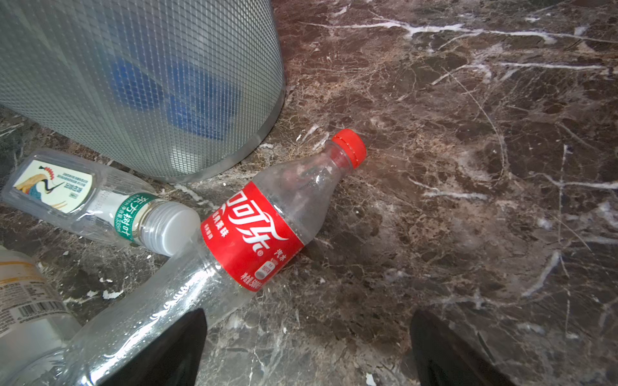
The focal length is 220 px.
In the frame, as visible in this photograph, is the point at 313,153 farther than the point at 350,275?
Yes

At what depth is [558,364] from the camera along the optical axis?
0.446 feet

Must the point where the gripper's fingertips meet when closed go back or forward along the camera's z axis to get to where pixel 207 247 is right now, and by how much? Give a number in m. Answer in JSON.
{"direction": "forward", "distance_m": 0.041}

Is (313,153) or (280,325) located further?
(313,153)

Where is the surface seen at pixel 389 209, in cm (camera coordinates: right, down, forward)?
(7.2, 0.9, 18.7)

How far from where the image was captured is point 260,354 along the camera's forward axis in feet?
0.541

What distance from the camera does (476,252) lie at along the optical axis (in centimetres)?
16.5

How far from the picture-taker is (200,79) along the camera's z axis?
0.155m

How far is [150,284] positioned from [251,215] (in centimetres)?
7.9

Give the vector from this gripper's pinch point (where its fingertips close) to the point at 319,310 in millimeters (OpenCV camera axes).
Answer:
(12, 31, 75)

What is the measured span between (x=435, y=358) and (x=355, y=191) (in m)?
0.136

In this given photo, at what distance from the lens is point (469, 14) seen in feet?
0.819

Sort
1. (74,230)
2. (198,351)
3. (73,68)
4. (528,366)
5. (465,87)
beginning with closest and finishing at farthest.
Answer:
1. (198,351)
2. (73,68)
3. (528,366)
4. (74,230)
5. (465,87)

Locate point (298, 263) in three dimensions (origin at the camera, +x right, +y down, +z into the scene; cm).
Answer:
(-0.6, 5.1, 18.4)

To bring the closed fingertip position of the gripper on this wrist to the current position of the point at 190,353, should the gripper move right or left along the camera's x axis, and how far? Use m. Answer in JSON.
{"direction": "left", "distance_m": 0.043}

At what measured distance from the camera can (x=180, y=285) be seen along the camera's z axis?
0.442 ft

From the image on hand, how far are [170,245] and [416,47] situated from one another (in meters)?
0.311

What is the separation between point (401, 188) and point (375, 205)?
27 millimetres

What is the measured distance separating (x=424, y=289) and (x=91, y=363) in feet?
0.716

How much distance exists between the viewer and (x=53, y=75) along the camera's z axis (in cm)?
11.5

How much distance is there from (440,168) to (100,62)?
248mm

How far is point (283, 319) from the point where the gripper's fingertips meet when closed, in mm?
87

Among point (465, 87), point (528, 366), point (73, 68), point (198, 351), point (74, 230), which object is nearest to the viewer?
point (198, 351)

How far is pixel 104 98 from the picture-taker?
134mm

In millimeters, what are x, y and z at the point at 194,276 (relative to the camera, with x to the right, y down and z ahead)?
(-69, 45, 134)

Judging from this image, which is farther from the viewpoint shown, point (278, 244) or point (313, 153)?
point (313, 153)

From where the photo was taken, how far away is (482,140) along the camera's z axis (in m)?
0.195
